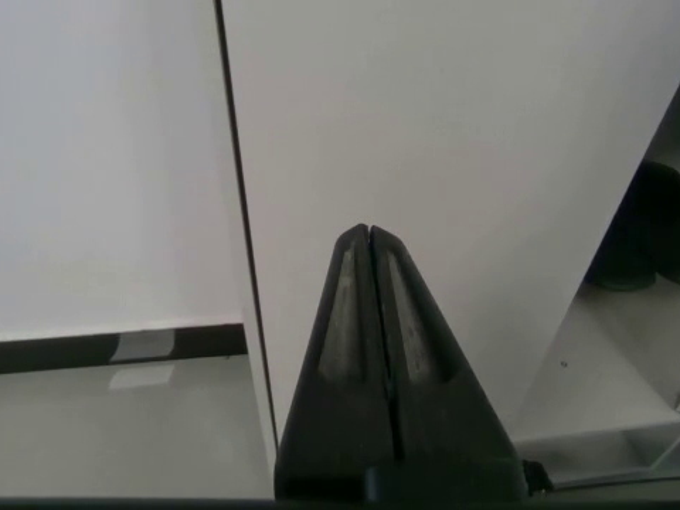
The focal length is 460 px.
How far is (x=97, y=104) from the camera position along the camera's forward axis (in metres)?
0.512

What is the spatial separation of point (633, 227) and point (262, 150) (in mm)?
401

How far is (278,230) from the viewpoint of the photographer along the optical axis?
35.1 cm

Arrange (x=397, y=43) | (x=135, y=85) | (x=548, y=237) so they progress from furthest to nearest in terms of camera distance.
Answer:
(x=135, y=85)
(x=548, y=237)
(x=397, y=43)

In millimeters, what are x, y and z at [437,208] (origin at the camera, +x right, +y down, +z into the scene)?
(72, -34, 347)

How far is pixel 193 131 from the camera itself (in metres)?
0.547

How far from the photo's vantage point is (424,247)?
1.210 ft

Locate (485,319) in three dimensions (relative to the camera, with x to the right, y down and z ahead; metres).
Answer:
(0.133, 0.059, 0.427)

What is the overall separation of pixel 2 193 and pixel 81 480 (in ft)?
1.306

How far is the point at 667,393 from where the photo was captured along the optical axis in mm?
594

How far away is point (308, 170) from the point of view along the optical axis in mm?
322

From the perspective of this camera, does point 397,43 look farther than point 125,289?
No

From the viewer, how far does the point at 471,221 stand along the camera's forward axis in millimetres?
356

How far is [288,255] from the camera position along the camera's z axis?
1.205ft

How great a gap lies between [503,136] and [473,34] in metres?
0.072

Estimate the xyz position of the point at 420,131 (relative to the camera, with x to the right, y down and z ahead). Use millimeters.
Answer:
(52, -81, 306)

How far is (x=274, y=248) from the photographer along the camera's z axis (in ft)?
1.185

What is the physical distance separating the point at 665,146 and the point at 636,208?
0.175 m

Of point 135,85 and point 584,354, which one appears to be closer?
point 135,85

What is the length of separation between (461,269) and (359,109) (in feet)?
0.542

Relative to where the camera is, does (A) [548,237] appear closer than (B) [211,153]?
Yes

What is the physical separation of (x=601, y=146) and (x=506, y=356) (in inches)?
8.87

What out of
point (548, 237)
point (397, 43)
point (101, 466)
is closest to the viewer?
point (397, 43)
